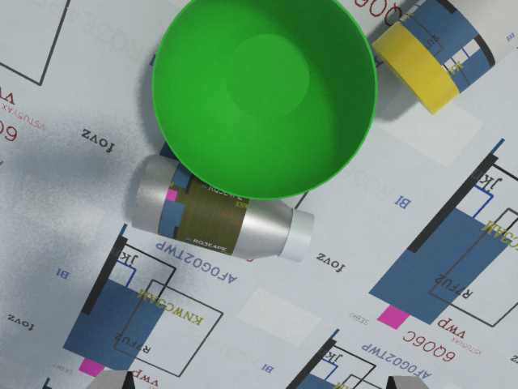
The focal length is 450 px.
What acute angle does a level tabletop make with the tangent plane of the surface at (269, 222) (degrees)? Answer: 44°
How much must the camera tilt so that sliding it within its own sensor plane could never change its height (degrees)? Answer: 26°
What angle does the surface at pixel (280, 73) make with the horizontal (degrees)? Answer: 0°
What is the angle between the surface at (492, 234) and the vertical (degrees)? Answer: 90°
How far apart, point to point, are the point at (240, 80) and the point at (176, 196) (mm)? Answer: 73 millimetres
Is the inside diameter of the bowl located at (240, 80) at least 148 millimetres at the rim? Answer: No
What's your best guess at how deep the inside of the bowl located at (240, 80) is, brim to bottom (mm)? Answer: 48 millimetres
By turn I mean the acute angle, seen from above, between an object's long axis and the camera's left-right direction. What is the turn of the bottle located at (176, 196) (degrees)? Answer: 17°
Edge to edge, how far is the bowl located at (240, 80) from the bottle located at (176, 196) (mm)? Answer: 9 millimetres
